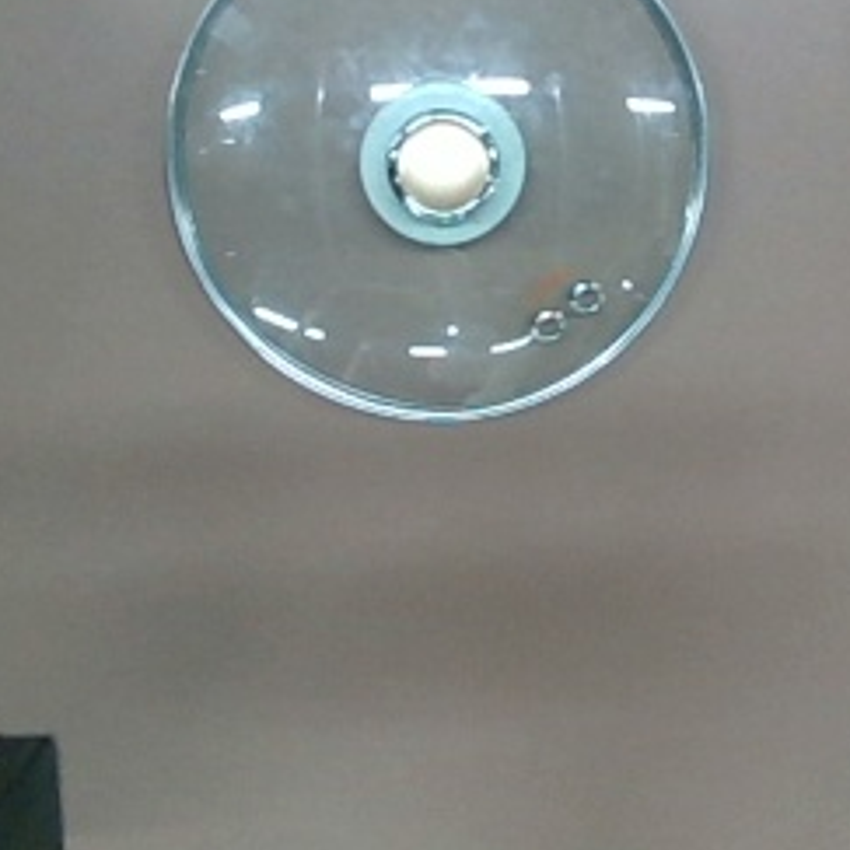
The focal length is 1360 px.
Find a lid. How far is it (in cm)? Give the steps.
Position in the image: (442, 131)
Edges: (169, 152), (704, 152)
Apparent size = 704 - 169 = 535 px
Actual size ≈ 23.9 cm
Distance from the camera = focal length × actual size / apparent size = 1360 × 23.9 / 535 = 60.8 cm
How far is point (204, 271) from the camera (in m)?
0.604
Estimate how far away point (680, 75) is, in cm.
61.2
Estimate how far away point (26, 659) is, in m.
0.621
